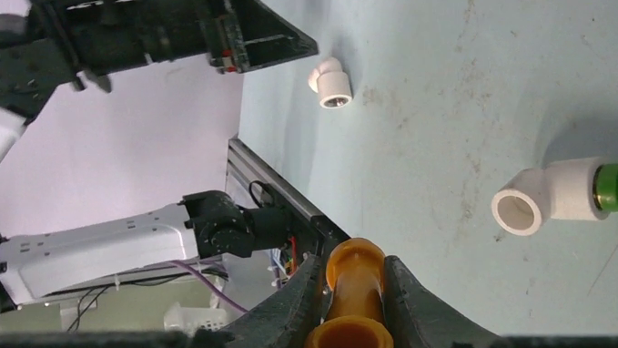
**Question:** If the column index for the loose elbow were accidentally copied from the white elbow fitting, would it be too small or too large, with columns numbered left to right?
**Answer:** too large

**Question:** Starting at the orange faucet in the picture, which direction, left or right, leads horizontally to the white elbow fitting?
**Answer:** right

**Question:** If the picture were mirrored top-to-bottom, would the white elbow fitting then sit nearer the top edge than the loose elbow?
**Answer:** yes

